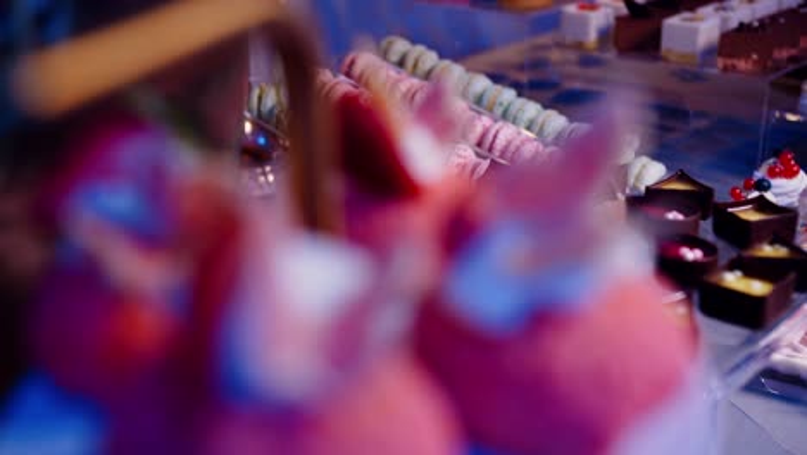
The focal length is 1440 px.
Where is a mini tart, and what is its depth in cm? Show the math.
Position in the image: (745, 295)
Edges: (699, 295), (792, 295)
Apparent size = 792 - 699 = 93 px
Real size ≈ 4.2 cm
Distance = focal length * real size / apparent size = 1440 * 4.2 / 93 = 65.0 cm
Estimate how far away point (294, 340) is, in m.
0.399
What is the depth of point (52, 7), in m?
0.416
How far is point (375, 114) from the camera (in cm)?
45.0
